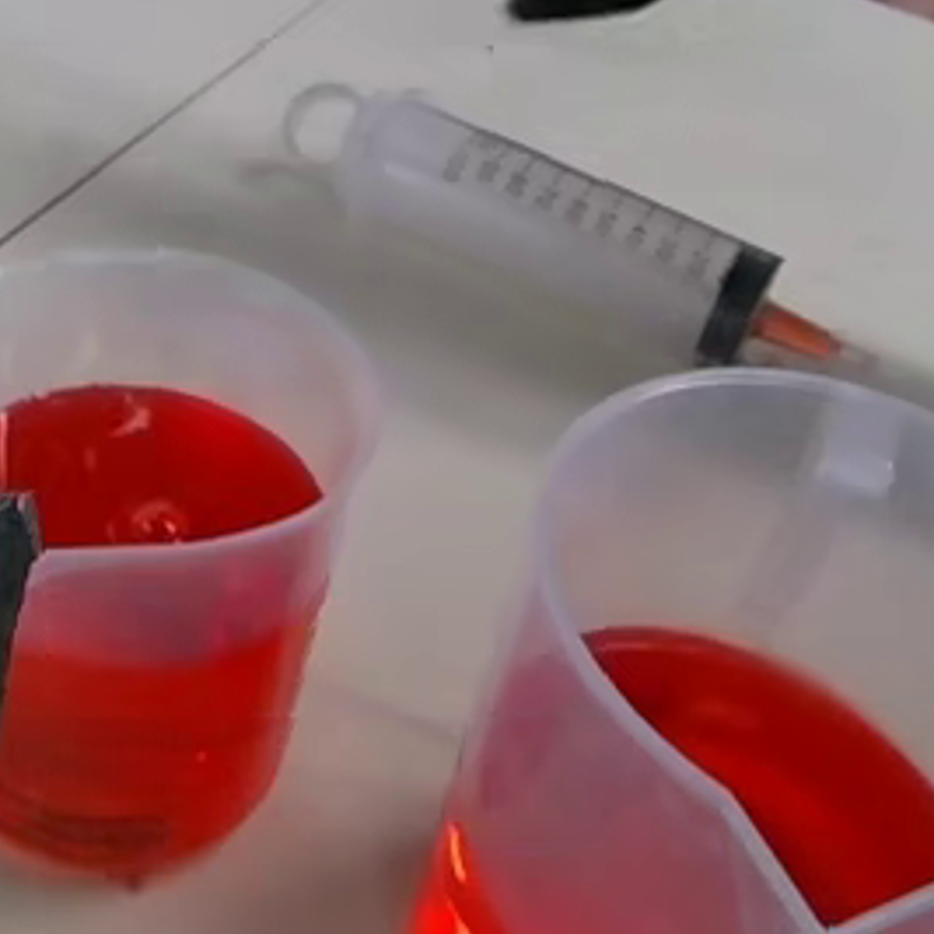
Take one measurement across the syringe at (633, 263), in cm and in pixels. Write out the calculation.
Physical size ≈ 19.7 cm
Opposite edges: (288, 113), (849, 357)
Size in pixels = √((849 - 288)² + (357 - 113)²) = 612 px
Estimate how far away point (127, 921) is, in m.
0.242
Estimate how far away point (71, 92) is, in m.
0.450
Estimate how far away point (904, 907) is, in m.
0.145
